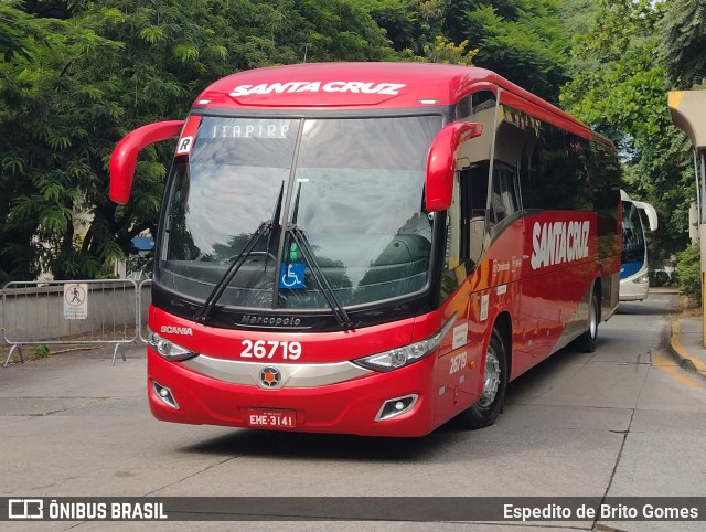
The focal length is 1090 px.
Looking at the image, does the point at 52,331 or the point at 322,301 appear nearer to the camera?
the point at 322,301

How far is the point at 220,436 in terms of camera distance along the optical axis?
32.2 feet

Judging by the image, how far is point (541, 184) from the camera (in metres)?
12.7

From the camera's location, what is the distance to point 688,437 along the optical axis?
962 centimetres

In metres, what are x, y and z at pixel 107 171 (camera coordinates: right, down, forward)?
(-4.85, -1.86, 21.50)

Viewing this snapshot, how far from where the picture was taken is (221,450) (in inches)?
358

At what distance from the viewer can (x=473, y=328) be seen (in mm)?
9445

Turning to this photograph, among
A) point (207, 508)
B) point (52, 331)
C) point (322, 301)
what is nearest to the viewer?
point (207, 508)

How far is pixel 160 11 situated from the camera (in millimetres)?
22484

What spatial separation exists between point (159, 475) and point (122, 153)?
8.49 feet

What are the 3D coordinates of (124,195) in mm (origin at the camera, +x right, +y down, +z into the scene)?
(-1845, -565, 8773)

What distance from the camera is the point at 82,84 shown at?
2183cm

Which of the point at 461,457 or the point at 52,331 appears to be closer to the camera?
the point at 461,457

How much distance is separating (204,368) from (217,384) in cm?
18

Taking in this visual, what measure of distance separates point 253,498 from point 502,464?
2.18 m

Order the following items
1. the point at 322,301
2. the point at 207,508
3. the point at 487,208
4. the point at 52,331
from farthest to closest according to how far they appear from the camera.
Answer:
the point at 52,331 → the point at 487,208 → the point at 322,301 → the point at 207,508

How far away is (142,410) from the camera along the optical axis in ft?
38.5

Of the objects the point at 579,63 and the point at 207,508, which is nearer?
the point at 207,508

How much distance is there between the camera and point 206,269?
28.1 feet

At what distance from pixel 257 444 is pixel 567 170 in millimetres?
7034

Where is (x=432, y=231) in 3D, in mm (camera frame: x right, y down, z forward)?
(620, -269, 8438)

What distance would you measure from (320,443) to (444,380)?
1.47 m

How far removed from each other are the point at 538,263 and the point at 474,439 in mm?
3465
